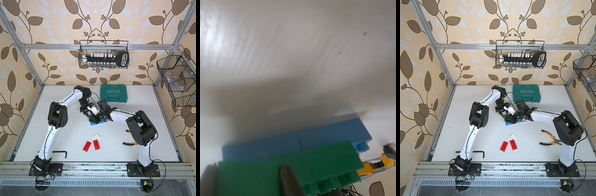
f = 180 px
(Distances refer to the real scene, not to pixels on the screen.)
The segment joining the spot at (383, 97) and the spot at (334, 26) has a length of 3.9 inches.
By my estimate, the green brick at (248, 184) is 3.3 inches from the camera.
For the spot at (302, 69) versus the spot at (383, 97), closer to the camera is the spot at (302, 69).
